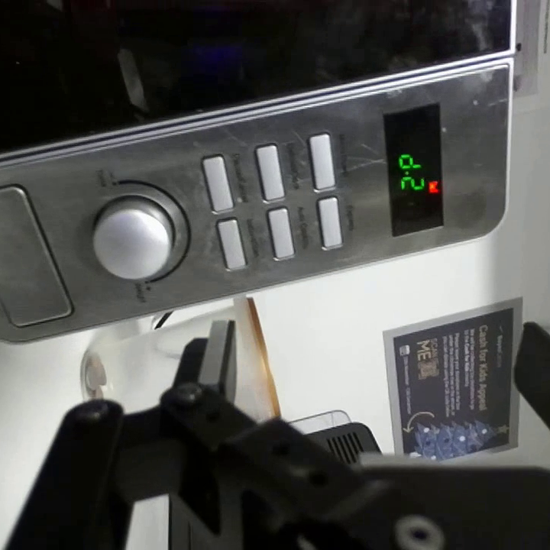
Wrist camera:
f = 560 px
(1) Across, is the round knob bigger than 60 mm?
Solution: no
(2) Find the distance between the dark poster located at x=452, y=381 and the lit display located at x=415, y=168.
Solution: I'd say 787 mm.
